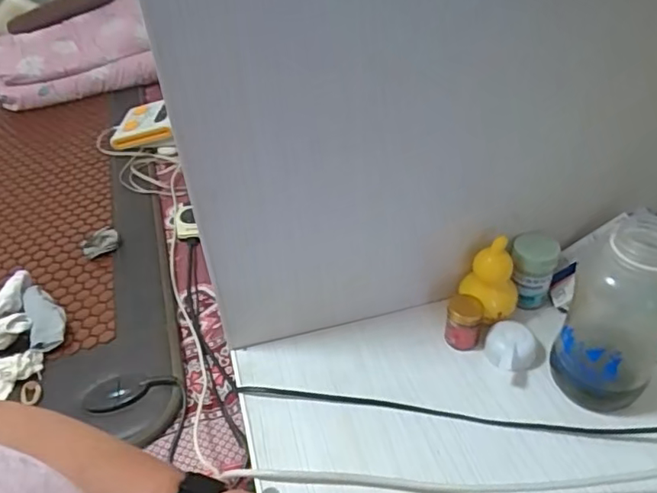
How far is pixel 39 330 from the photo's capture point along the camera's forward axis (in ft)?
3.415

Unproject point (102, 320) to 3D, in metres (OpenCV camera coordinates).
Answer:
(-0.446, 0.147, 1.102)

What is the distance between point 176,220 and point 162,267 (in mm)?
132

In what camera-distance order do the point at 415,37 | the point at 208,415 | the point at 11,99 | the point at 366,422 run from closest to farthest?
the point at 415,37 < the point at 366,422 < the point at 208,415 < the point at 11,99

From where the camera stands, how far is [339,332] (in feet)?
2.192

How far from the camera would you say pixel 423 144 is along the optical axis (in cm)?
57.4

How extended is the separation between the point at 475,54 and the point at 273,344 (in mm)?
380

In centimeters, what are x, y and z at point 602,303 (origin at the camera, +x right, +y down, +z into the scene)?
(24.6, 5.1, 51.2)

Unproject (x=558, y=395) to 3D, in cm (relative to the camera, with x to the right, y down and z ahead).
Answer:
(23.6, 15.3, 58.5)

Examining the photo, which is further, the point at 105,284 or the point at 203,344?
the point at 105,284

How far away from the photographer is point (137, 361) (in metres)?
1.001

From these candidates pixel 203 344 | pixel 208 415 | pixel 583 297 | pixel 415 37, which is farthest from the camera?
pixel 203 344

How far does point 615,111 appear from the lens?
0.621 metres

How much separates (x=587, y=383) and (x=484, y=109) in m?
0.286

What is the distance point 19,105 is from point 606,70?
5.695 ft

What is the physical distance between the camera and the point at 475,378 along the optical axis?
609 millimetres

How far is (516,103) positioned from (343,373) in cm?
33.6

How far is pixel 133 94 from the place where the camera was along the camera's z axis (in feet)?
6.114

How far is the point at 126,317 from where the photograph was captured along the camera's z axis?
114.9 cm

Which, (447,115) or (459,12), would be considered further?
(447,115)

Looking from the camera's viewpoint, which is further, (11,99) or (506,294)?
(11,99)

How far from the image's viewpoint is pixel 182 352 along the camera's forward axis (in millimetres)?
1059

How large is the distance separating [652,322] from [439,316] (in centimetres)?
24.7
